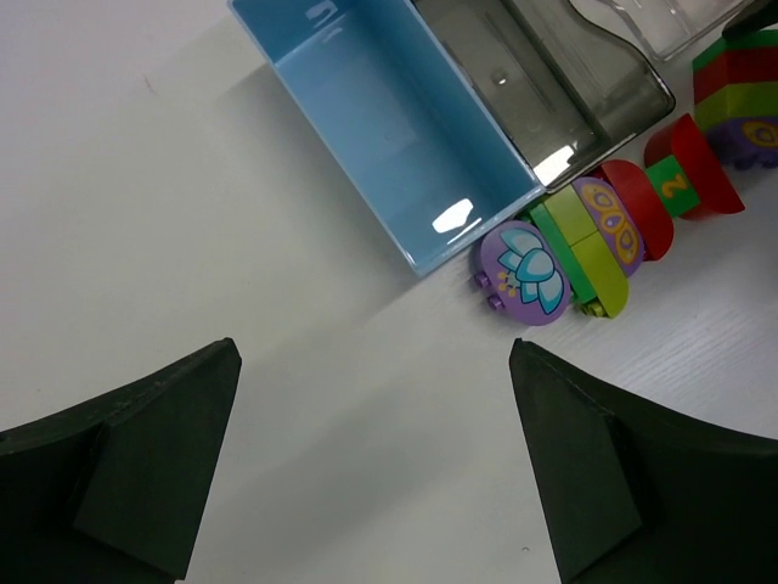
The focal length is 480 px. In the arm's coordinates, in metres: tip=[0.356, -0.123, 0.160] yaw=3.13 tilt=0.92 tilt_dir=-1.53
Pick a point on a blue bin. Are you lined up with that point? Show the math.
Blue bin: at (390, 104)
Where the gripper would land if it went straight down: (396, 332)
Gap right in the image ≈ -0.003 m
Gap up in the image ≈ 0.144 m
Image right, in the arm's axes = (cos(yaw), sin(yaw)) = (cos(3.13), sin(3.13)) = (-1.000, 0.012)
Image up, in the arm's axes = (-sin(yaw), cos(yaw)) = (-0.012, -1.000)
Move = gap right × image right + gap up × image up = -0.003 × (-1.000, 0.012) + 0.144 × (-0.012, -1.000) = (0.001, -0.144) m
Goal = tip + move = (0.356, -0.123) + (0.001, -0.144) = (0.357, -0.267) m
Distance to move = √(0.001² + (-0.144)²) = 0.144 m
Lined up (within 0.02 m)? 0.144 ≥ 0.02, so no
